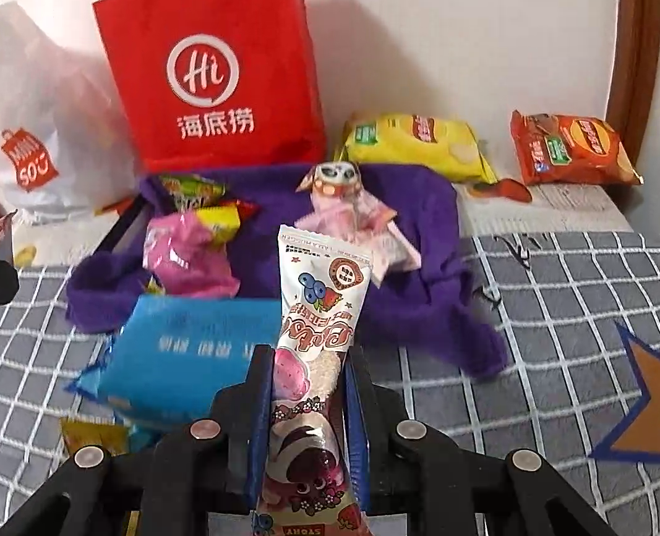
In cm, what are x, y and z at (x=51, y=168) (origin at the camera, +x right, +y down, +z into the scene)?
(-35.8, -12.8, 38.5)

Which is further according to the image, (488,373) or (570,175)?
(570,175)

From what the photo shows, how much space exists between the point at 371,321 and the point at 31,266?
0.402 metres

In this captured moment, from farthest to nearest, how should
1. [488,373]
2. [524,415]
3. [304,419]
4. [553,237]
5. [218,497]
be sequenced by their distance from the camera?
1. [553,237]
2. [488,373]
3. [524,415]
4. [304,419]
5. [218,497]

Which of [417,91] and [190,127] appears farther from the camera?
[417,91]

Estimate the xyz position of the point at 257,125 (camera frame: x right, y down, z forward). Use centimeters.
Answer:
(-7.9, -15.7, 39.5)

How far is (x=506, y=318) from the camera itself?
10.92 inches

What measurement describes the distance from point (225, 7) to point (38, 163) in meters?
0.317

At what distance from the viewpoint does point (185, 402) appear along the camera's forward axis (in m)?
0.194

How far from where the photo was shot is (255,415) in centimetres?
8.4

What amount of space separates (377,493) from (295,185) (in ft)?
1.234

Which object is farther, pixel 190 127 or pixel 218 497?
pixel 190 127

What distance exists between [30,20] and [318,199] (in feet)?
1.456

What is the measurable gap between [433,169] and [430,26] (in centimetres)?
20.7

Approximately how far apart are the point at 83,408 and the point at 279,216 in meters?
0.268

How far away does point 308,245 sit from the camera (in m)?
0.141

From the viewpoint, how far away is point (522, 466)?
2.60 inches

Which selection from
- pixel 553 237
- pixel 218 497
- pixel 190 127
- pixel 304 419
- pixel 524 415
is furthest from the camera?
pixel 190 127

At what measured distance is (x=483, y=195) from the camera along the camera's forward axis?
412 mm

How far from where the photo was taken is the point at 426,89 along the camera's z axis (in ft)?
1.569

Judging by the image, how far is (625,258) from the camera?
31.1 centimetres

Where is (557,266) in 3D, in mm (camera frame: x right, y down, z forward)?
(214, 0, 312)

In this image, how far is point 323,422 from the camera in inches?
3.96
